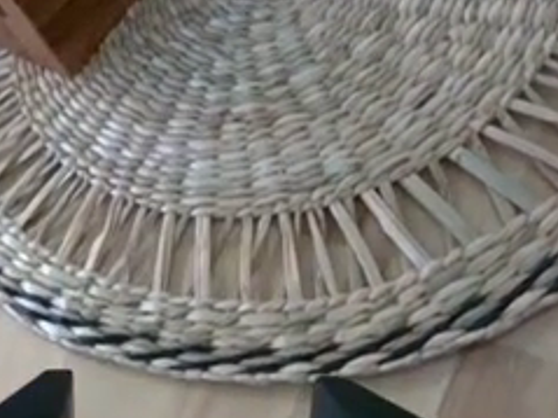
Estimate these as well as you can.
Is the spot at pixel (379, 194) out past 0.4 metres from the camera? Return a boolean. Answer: false
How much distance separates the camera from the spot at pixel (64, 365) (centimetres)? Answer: 28.2 centimetres
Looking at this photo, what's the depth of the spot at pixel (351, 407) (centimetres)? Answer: 9.4 centimetres
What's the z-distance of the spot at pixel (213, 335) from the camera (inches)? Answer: 10.7 inches
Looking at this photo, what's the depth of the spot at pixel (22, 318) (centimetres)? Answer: 29.1 centimetres
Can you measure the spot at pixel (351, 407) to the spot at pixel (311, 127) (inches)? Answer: 8.6 inches
